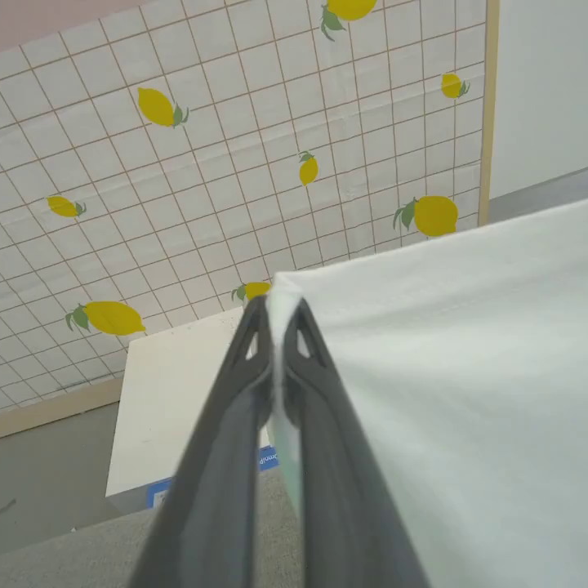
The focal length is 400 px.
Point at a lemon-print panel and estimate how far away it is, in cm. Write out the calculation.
Position in the image: (108, 205)
Edge pixels: (61, 32), (172, 326)
Span in the image = sqrt((172 - 61)^2 + (326 - 32)^2) = 314 px
Physical span ≈ 46.8 cm
Depth = focal length * physical span / span in the image = 400 * 46.8 / 314 = 59.6 cm
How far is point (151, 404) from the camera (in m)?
0.610
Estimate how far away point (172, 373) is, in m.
0.649
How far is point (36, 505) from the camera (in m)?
0.691
